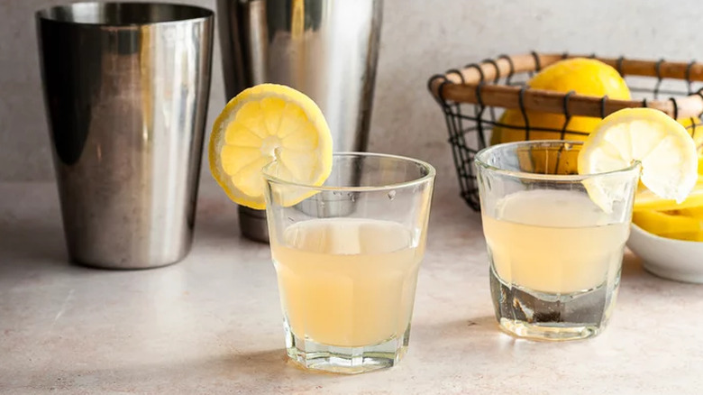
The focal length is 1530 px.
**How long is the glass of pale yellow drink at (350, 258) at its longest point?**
0.105 m

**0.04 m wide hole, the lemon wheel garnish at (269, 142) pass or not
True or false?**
false

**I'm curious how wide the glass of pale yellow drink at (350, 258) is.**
0.070 m

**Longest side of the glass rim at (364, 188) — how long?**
0.081 m

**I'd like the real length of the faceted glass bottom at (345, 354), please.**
0.056 m

